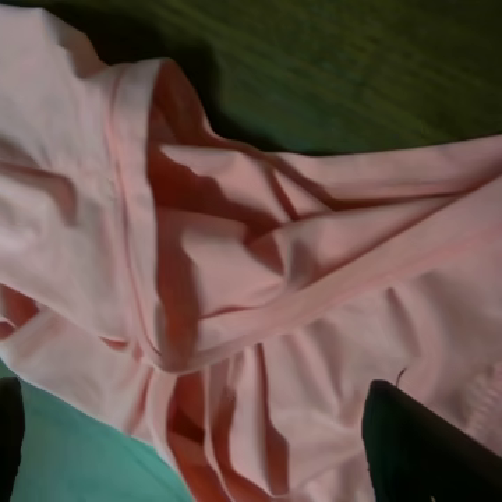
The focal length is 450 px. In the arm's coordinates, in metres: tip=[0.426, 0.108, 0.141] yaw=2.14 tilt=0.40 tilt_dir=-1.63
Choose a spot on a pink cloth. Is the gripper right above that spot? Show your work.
Pink cloth: pixel (202, 279)
Where the gripper would land: (284, 270)
Offset right in the picture ≈ -0.040 m
Offset up in the picture ≈ -0.007 m
Picture right, in the arm's axes = (cos(yaw), sin(yaw)) = (cos(2.14), sin(2.14)) = (-0.539, 0.842)
Picture up, in the arm's axes = (-sin(yaw), cos(yaw)) = (-0.842, -0.539)
Move = offset right × picture right + offset up × picture up = -0.040 × (-0.539, 0.842) + (-0.007) × (-0.842, -0.539) = (0.027, -0.030) m
Target = tip + move = (0.426, 0.108) + (0.027, -0.030) = (0.453, 0.078) m
Length of the move = √(0.027² + (-0.030)²) = 0.040 m
Lined up (within 0.02 m)? 0.040 ≥ 0.02, so no
